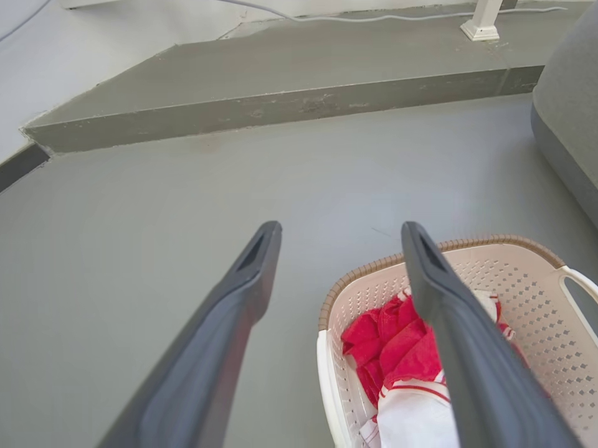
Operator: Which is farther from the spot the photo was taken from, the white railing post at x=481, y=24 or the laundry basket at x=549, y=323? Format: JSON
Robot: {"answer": "white railing post"}
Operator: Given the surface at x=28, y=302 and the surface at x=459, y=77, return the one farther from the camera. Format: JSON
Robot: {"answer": "surface at x=459, y=77"}
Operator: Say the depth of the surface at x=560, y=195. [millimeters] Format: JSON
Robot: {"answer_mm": 498}
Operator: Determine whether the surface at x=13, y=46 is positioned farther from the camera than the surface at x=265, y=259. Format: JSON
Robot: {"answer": true}
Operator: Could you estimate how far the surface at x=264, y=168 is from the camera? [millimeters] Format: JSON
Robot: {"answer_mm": 599}
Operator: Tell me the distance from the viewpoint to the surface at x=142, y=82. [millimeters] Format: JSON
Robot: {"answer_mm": 663}
